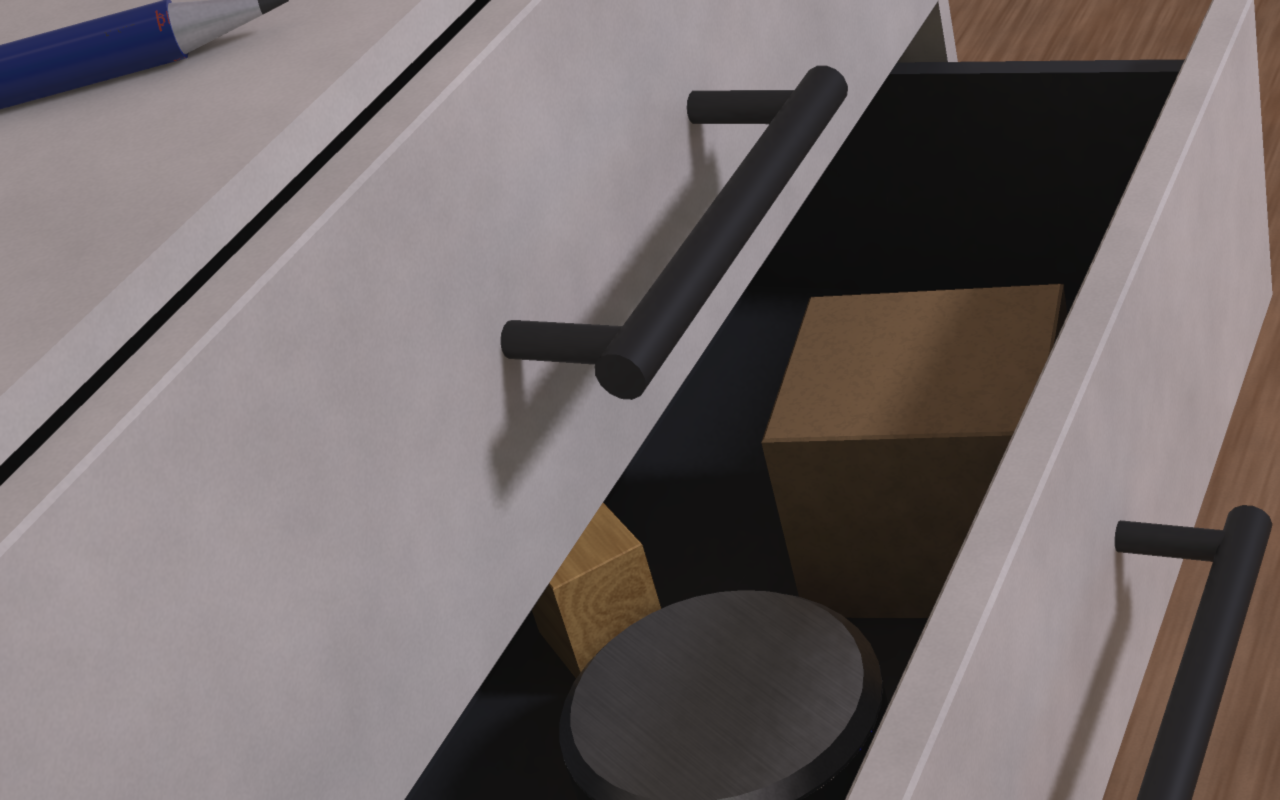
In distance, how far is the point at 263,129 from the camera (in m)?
0.359

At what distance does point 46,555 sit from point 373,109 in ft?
1.216

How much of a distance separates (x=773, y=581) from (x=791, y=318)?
5.64 inches

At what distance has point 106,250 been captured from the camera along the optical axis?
0.333 metres

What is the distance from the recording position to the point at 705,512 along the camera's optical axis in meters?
0.635

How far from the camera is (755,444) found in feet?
2.159

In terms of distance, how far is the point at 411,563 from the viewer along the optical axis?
0.381 meters

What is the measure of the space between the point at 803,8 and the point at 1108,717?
0.199 m

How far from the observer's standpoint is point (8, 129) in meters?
0.387

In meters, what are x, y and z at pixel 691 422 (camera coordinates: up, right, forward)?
(-0.008, 0.017, 0.677)

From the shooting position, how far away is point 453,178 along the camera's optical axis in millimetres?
385

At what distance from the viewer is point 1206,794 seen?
0.667 metres

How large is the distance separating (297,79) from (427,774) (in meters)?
0.253

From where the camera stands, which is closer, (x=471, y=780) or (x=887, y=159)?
(x=471, y=780)

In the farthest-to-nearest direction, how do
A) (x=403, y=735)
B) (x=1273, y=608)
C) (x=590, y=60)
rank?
(x=1273, y=608) → (x=590, y=60) → (x=403, y=735)

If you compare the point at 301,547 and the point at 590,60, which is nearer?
the point at 301,547

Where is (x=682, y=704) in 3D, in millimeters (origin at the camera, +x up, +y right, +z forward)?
(-78, 11, 513)
